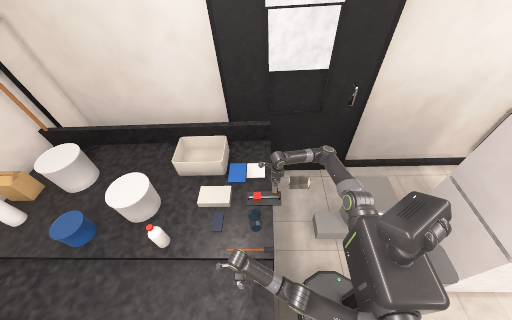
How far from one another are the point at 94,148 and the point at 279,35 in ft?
6.09

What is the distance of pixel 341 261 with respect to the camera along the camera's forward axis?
6.651ft

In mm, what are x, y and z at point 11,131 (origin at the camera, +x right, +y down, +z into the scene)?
(-1900, -221, 1661)

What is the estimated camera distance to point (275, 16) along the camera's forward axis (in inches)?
57.90

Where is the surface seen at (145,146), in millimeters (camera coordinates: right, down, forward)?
(-989, -121, 1913)

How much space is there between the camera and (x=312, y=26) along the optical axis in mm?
1512

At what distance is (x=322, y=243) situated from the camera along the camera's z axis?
7.042 ft

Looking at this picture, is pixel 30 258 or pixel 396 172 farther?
pixel 396 172

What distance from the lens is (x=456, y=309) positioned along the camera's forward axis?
5.714 ft

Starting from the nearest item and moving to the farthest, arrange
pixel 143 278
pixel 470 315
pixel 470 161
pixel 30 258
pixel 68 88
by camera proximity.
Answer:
pixel 143 278 < pixel 30 258 < pixel 470 161 < pixel 470 315 < pixel 68 88

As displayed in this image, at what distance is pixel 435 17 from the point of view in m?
1.55

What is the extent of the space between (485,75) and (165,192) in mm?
2862

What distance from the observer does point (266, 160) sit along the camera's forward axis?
5.652 ft

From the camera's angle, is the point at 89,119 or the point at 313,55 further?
the point at 89,119

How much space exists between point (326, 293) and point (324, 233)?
1.778 ft

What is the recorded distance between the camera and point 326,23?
4.908 ft

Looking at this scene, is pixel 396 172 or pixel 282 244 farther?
pixel 396 172

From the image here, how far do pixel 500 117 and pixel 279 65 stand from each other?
2.40 metres

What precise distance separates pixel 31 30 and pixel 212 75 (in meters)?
1.41

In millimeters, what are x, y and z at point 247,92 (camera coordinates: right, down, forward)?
(-77, -612, 1938)

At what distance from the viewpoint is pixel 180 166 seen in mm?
1576

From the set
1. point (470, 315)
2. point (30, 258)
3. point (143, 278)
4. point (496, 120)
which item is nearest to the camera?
point (143, 278)

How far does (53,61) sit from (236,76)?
1.60 metres
